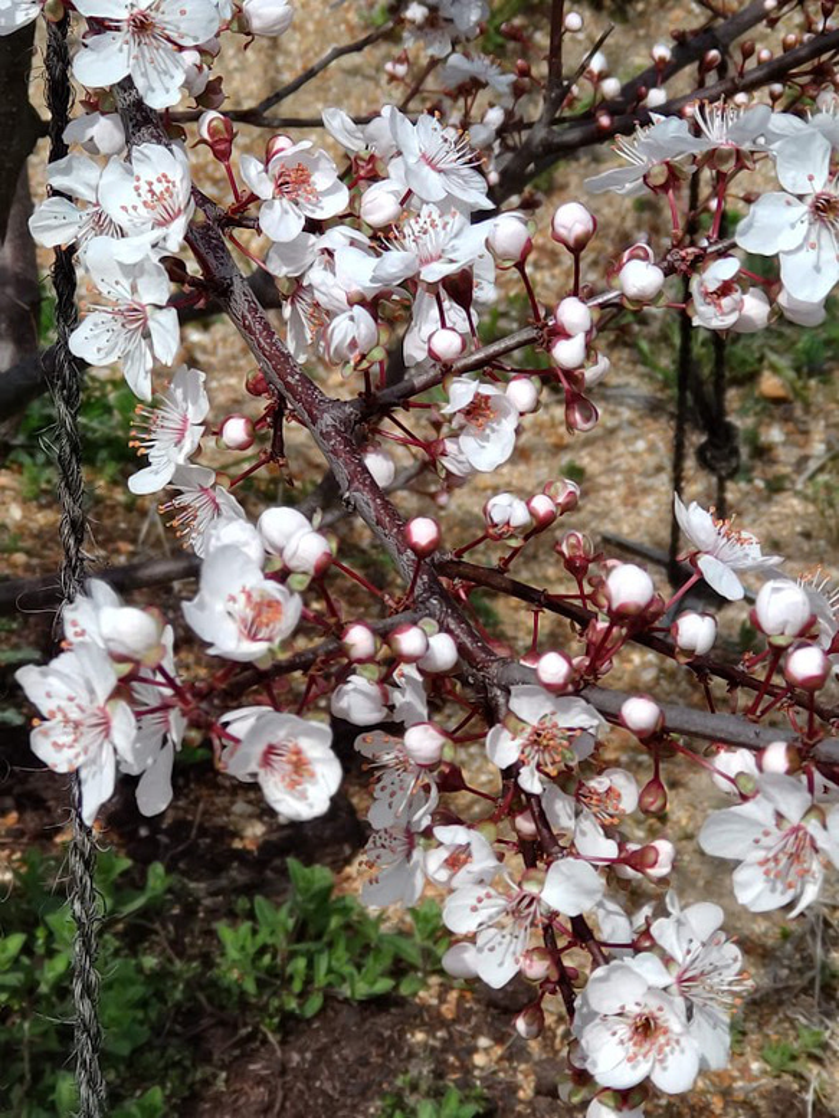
From one end to the other, the white flower with pink center at (x=81, y=720) is roughly 1 inch.
Of the braided rope at (x=71, y=586) and the white flower with pink center at (x=81, y=720), the camera is closer to the white flower with pink center.
